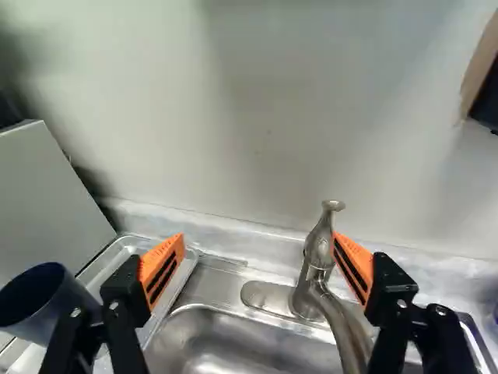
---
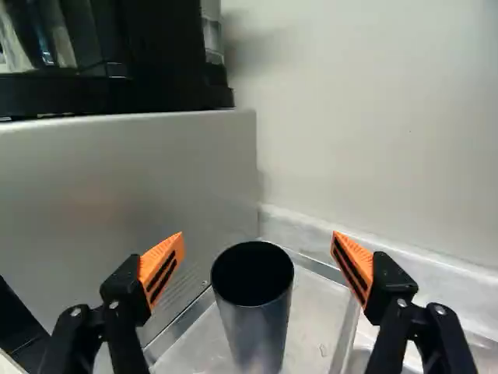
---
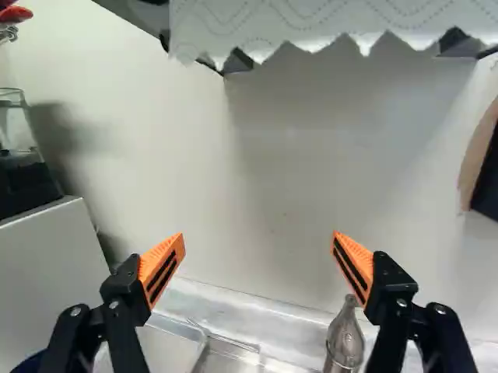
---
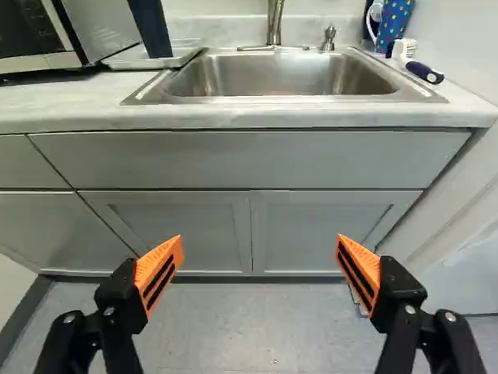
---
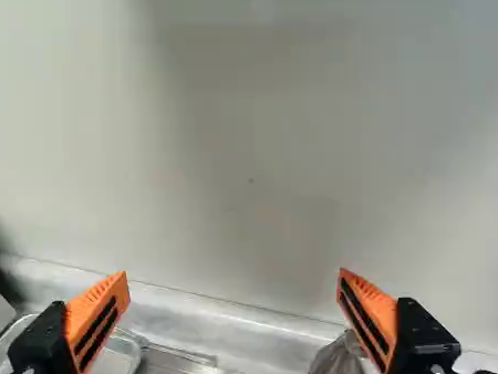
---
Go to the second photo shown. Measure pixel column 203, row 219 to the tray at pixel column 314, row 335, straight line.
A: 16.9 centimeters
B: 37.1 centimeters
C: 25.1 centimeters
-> C
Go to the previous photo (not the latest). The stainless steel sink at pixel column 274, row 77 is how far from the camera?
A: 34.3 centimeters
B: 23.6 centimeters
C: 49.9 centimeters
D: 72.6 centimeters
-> D
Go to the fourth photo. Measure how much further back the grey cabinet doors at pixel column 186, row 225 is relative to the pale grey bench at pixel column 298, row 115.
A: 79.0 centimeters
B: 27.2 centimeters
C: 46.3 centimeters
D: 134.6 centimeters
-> B
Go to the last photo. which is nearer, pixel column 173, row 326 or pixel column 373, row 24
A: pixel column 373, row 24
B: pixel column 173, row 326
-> A
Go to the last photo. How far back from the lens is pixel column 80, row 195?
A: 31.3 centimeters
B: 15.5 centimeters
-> A
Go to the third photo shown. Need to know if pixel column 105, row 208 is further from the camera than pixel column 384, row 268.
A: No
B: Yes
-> B
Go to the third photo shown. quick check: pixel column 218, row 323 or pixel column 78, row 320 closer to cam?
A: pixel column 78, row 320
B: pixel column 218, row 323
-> A
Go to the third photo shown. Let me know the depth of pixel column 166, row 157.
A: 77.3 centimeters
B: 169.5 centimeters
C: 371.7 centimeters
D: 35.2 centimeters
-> D
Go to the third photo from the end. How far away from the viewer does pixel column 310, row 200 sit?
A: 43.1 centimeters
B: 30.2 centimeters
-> B
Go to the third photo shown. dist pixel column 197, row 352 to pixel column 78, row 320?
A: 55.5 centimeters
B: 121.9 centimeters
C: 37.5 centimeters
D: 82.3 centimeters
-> C
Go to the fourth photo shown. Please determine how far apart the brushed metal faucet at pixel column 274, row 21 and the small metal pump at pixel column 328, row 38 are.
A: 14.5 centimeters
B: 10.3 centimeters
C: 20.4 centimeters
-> C
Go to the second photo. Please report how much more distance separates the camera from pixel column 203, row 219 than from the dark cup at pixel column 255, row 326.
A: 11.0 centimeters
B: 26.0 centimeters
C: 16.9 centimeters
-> A
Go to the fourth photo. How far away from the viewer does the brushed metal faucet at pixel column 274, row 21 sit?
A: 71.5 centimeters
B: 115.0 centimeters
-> A
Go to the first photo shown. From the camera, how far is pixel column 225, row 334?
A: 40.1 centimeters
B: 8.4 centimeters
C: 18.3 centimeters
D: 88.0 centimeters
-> A
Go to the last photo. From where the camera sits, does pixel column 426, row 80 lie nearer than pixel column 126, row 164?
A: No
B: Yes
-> B
